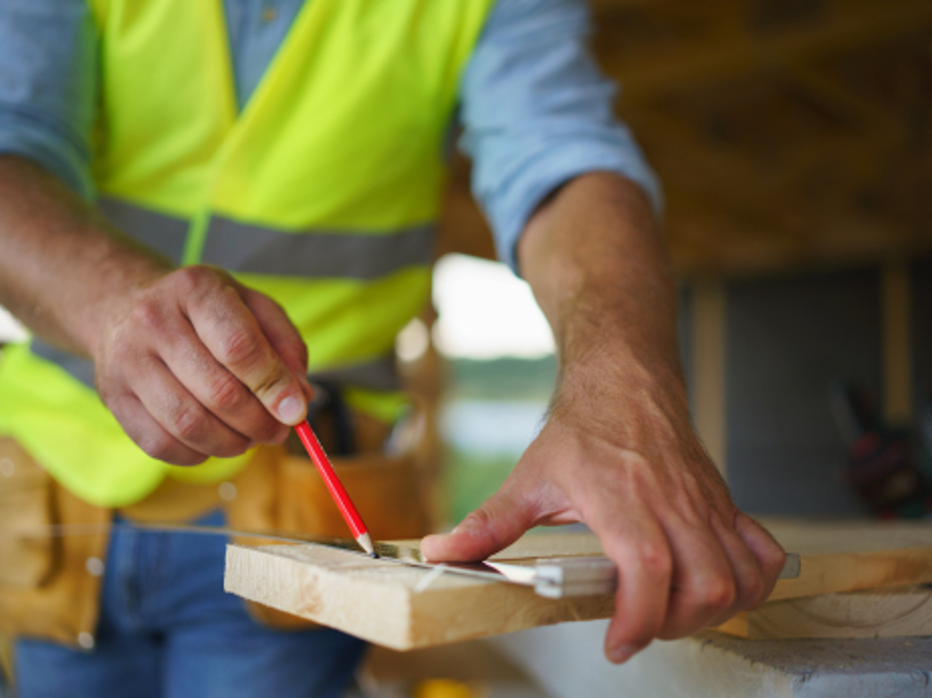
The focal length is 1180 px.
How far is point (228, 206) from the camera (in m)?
0.734
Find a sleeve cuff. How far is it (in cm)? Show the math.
Pixel: (553, 178)
Edges: (491, 218), (644, 160)
Size in pixels = sqrt((644 - 491)**2 + (218 - 160)**2) = 164 px
True size ~ 10.1 cm
Distance from the camera = focal length * true size / size in pixels = 1180 * 10.1 / 164 = 72.7 cm
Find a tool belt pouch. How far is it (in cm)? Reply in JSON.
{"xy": [25, 545], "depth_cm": 75.2}
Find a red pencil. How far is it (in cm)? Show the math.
Pixel: (335, 487)
Edges: (301, 422), (374, 557)
Size in pixels = sqrt((374 - 301)**2 + (557 - 422)**2) = 153 px
True size ~ 7.2 cm
Distance from the camera = focal length * true size / size in pixels = 1180 * 7.2 / 153 = 55.5 cm
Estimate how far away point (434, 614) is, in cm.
43.7
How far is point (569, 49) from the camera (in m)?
0.780
